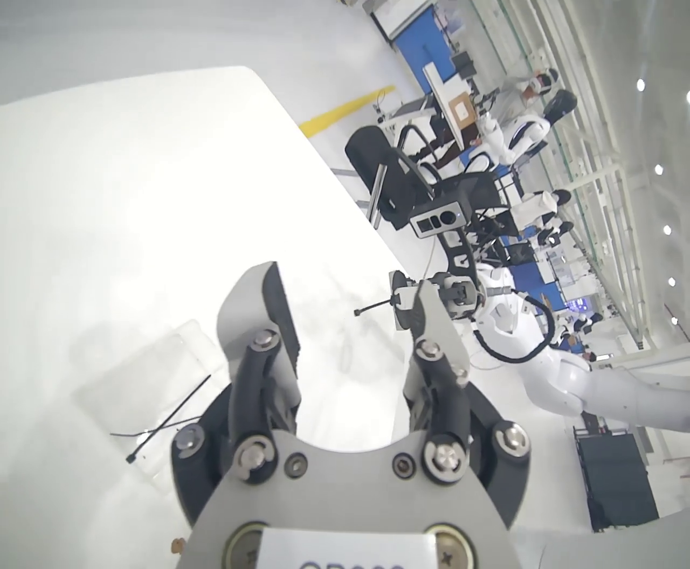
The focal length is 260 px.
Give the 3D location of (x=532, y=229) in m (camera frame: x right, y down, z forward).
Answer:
(2.923, -0.887, 4.079)

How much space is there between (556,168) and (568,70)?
1720 millimetres

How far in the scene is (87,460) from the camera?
0.166 meters

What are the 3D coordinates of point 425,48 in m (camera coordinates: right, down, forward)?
(1.274, -4.087, 4.227)

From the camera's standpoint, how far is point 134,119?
0.265 meters

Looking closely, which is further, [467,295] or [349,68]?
[349,68]

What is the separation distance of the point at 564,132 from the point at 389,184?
5818mm

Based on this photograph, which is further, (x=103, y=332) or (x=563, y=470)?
(x=563, y=470)

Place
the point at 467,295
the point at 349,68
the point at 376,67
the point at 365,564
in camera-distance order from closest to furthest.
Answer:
the point at 365,564
the point at 467,295
the point at 349,68
the point at 376,67

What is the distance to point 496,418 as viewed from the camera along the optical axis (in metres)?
0.072

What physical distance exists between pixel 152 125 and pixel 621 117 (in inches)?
267.12

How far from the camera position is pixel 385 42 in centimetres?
431.4

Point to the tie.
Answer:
(371,307)

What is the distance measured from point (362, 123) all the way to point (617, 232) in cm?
558.4

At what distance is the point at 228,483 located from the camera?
0.172 feet

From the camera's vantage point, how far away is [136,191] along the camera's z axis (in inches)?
9.77

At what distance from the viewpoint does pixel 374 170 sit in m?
1.046

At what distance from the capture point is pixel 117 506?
168 millimetres
